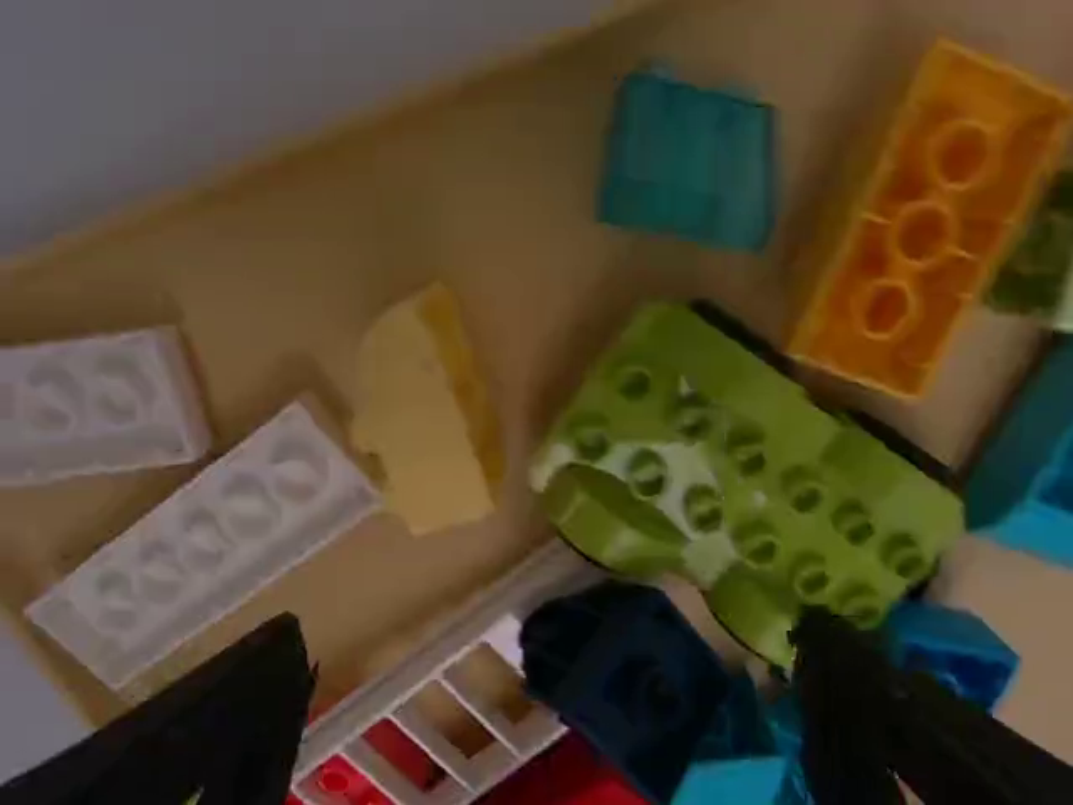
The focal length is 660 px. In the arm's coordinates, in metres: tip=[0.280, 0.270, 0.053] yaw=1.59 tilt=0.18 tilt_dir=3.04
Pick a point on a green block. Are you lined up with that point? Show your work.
Green block: pixel (691, 462)
Going straight down, the gripper lands at: (548, 499)
Error right in the image ≈ 0.031 m
Error up in the image ≈ 0.009 m
Image right, in the arm's axes = (cos(yaw), sin(yaw)) = (cos(1.59), sin(1.59)) = (-0.019, 1.000)
Image up, in the arm's axes = (-sin(yaw), cos(yaw)) = (-1.000, -0.019)
Move = error right * image right + error up * image up = 0.031 * (-0.019, 1.000) + 0.009 * (-1.000, -0.019) = (-0.010, 0.031) m
Target = tip + move = (0.280, 0.270) + (-0.010, 0.031) = (0.270, 0.301) m
Length of the move = sqrt((-0.010)^2 + 0.031^2) = 0.033 m
Lined up (within 0.02 m)? 0.033 >= 0.02, so no
